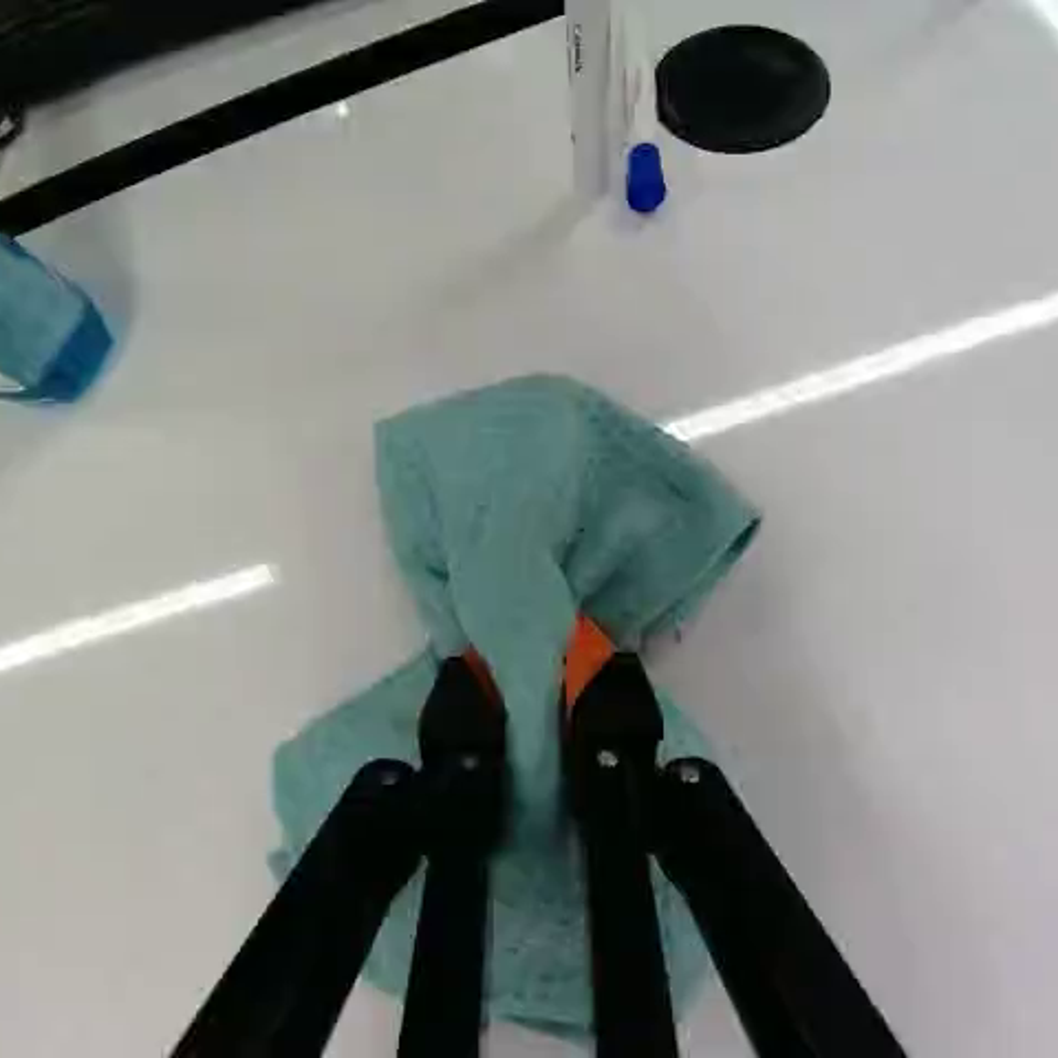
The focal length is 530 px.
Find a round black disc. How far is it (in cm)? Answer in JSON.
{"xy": [746, 91], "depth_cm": 26.4}
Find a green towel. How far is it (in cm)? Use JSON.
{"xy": [536, 497], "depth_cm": 14.2}
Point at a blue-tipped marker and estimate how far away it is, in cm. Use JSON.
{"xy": [644, 179], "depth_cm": 24.7}
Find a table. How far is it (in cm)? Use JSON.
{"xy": [98, 862], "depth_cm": 21.1}
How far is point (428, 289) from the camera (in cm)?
26.1
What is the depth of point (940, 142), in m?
0.25
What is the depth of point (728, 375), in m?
0.23
